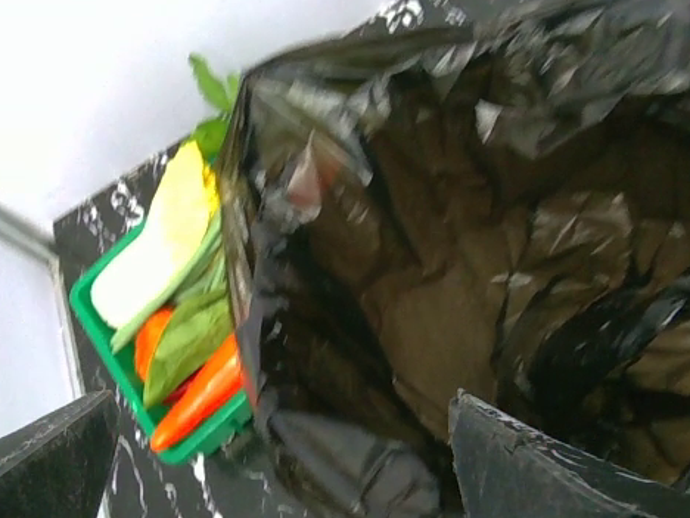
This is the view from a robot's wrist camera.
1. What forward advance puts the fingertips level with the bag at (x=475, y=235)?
~18.9 cm
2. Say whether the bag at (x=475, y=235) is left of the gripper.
no
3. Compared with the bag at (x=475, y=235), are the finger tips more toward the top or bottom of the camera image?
bottom
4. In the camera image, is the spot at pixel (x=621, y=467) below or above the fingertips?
below
